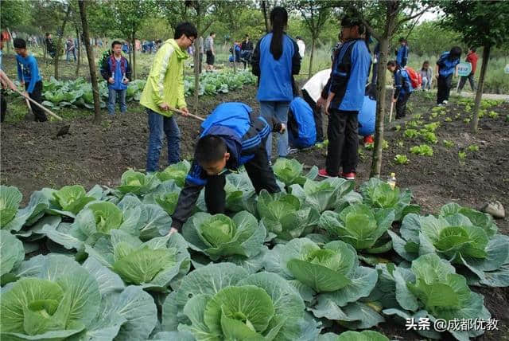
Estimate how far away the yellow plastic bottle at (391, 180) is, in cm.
437.9
